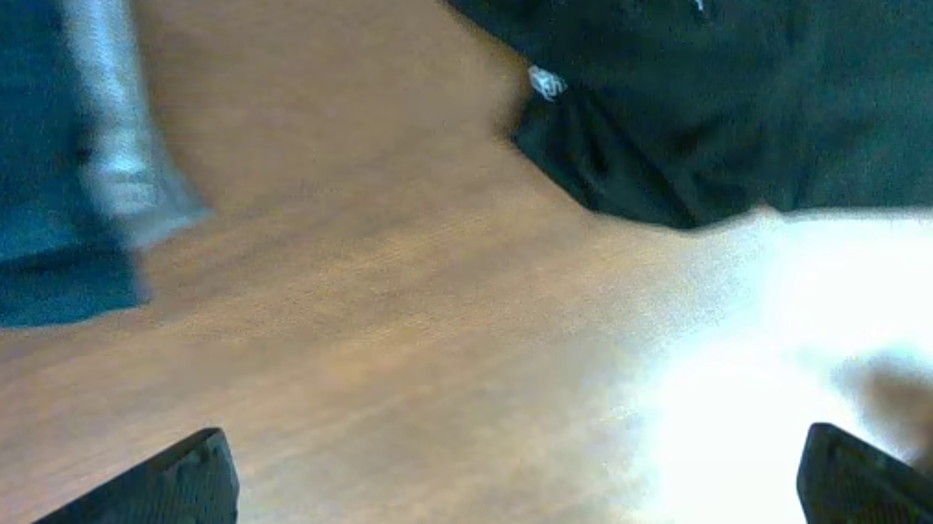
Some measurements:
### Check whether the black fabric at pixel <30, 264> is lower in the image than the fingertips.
No.

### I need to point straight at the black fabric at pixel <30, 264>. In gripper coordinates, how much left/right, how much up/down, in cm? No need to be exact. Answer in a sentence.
Move the gripper 21 centimetres to the left and 5 centimetres down.

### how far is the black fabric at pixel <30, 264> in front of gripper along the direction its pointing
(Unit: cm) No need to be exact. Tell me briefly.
The black fabric at pixel <30, 264>: 15 centimetres.

